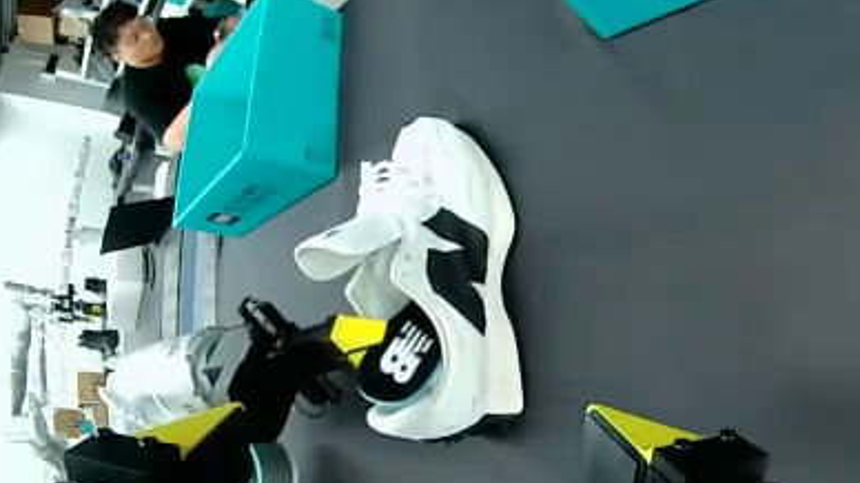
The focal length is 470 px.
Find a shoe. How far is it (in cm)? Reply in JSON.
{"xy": [453, 282], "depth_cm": 35.1}
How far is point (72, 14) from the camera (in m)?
2.747
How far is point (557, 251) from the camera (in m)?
0.359
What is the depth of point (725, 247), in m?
0.259
